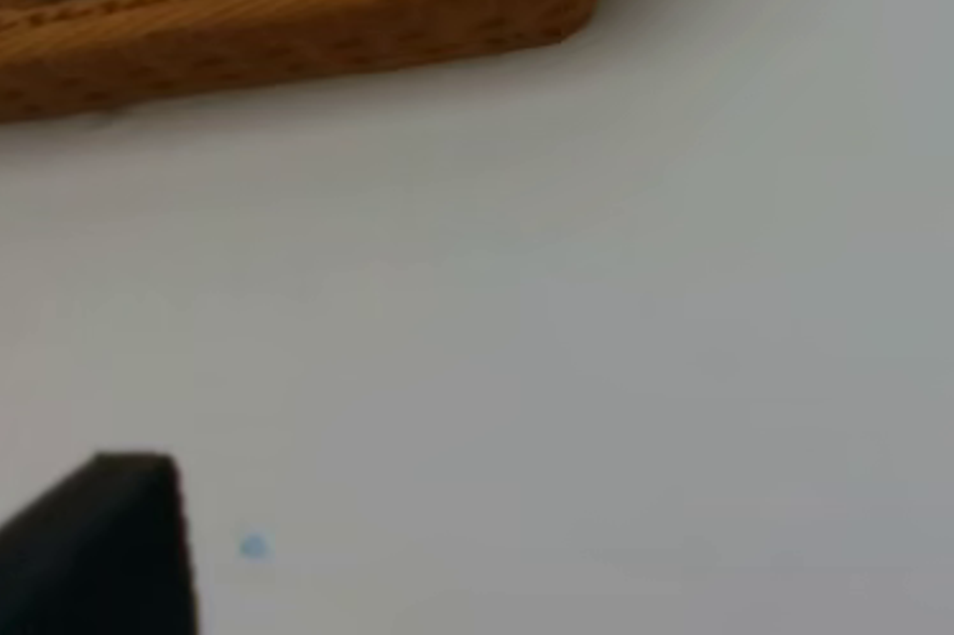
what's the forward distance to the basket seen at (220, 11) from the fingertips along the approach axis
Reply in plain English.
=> The axial distance from the jaws to the basket seen at (220, 11) is 0.367 meters.
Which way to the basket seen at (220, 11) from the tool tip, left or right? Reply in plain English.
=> The basket seen at (220, 11) lies to the gripper's left.
